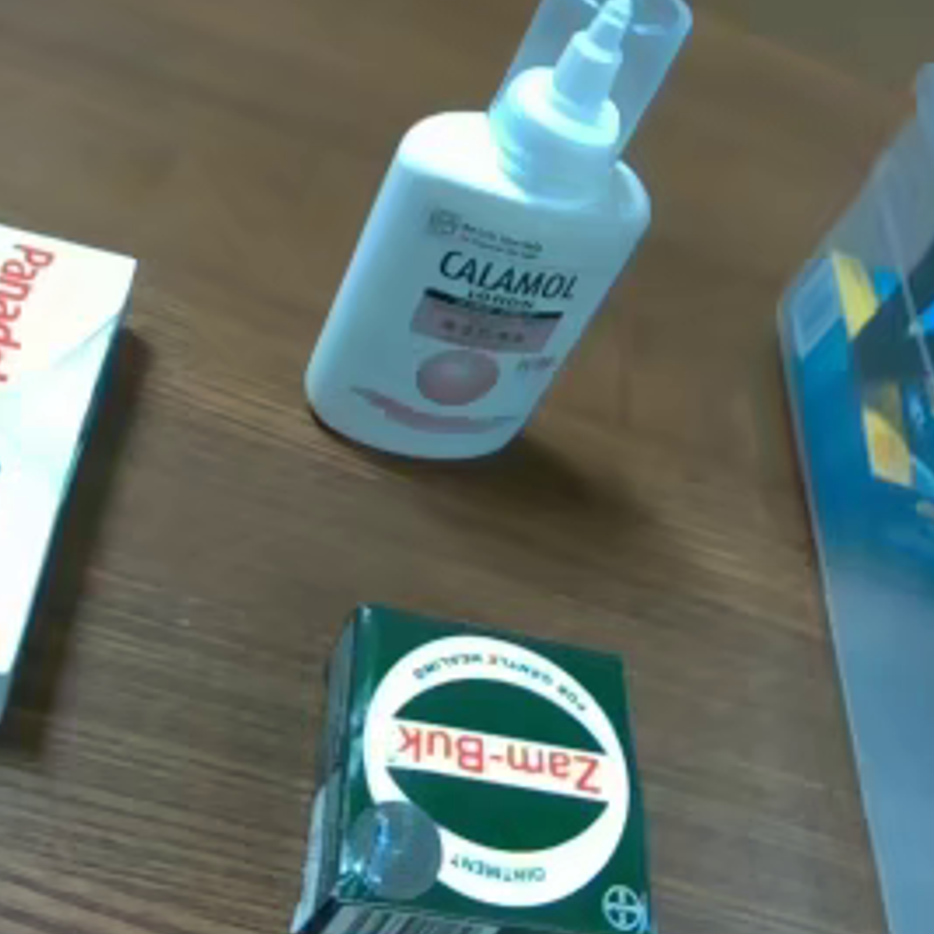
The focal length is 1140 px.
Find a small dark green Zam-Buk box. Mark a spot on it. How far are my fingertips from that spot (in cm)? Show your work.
Where the fingertips would meet: pixel (404, 733), depth ≈ 9.5 cm
Small dark green Zam-Buk box: pixel (477, 816), depth ≈ 21.9 cm
Forward = object depth - fingertip depth = 21.9 - 9.5 = 12.4 cm
Right of the fingertips ≈ 1.3 cm
Down from the fingertips ≈ 6.0 cm
Distance = sqrt(forward^2 + right^2 + down^2) = sqrt(12.4^2 + 1.3^2 + 6.0^2) = 13.8 cm
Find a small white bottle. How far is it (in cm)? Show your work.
Position in the image: (501, 236)
Opposite edges: (400, 150), (616, 273)
Span in pixels = sqrt((616 - 400)^2 + (273 - 150)^2) = 249 px
Real span ≈ 6.0 cm
Distance = focal length * real span / span in pixels = 1140 * 6.0 / 249 = 27.5 cm
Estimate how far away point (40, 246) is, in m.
0.286
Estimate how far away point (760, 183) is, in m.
0.485
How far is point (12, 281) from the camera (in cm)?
27.5
